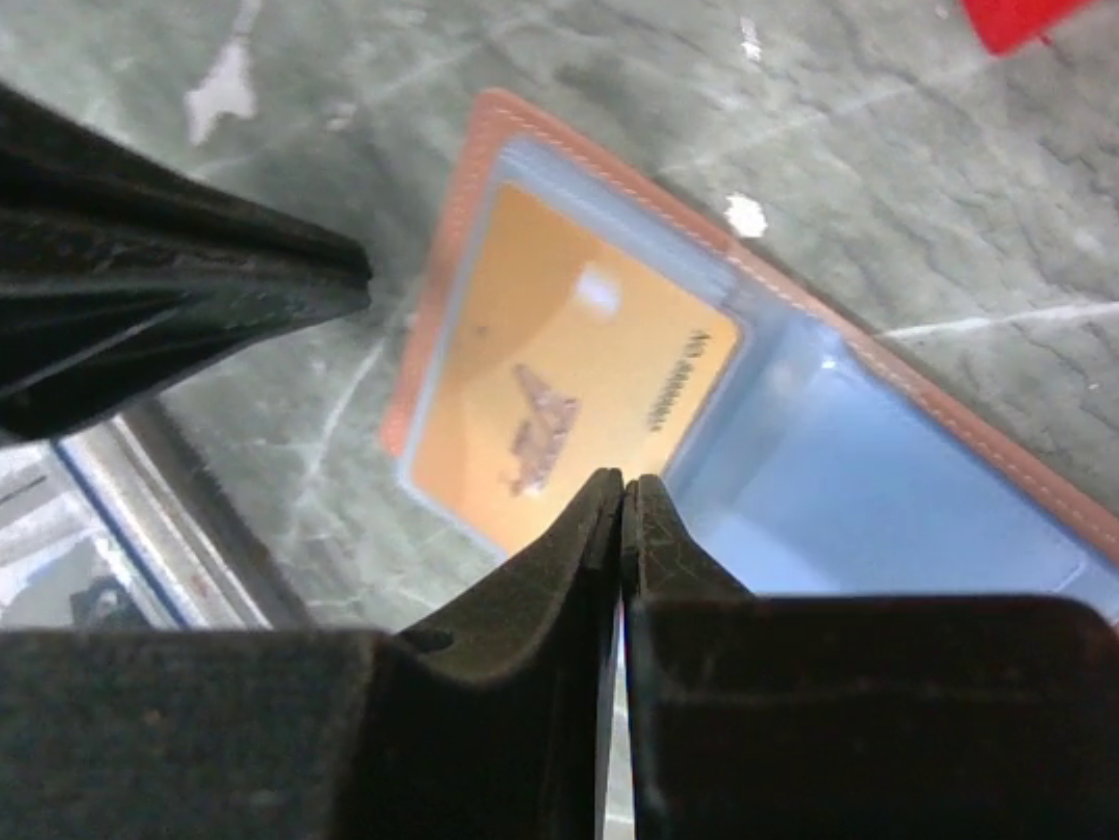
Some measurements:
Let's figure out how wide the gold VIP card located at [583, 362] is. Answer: 55 mm
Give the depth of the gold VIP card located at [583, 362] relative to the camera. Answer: 162 mm
